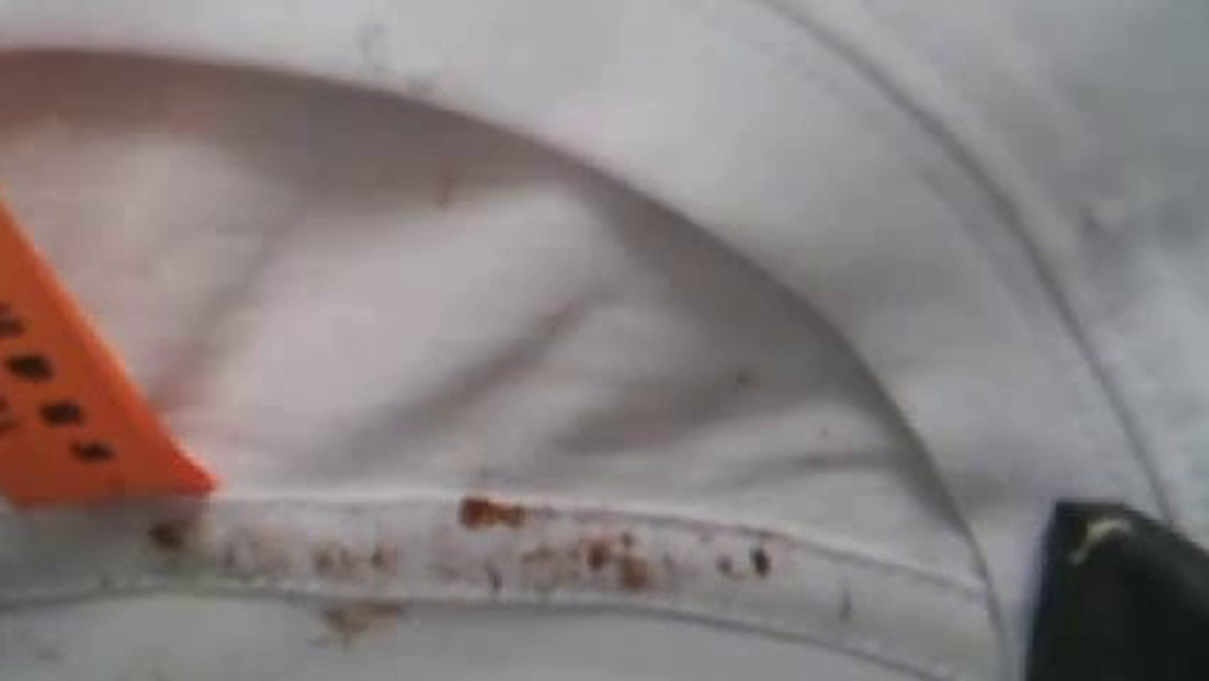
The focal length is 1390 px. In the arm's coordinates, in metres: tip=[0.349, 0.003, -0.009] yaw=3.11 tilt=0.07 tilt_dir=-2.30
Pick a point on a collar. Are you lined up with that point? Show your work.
Collar: at (517, 591)
Spot straight below the gripper: (500, 578)
Gap right in the image ≈ 0.002 m
Gap up in the image ≈ -0.001 m
Image right, in the arm's axes = (cos(yaw), sin(yaw)) = (cos(3.11), sin(3.11)) = (-1.000, 0.032)
Image up, in the arm's axes = (-sin(yaw), cos(yaw)) = (-0.032, -1.000)
Move = gap right × image right + gap up × image up = 0.002 × (-1.000, 0.032) + (-0.001) × (-0.032, -1.000) = (-0.002, 0.001) m
Target = tip + move = (0.349, 0.003) + (-0.002, 0.001) = (0.347, 0.004) m
Length of the move = √((-0.002)² + 0.001²) = 0.002 m
Lined up (within 0.02 m)? 0.002 < 0.02, so yes
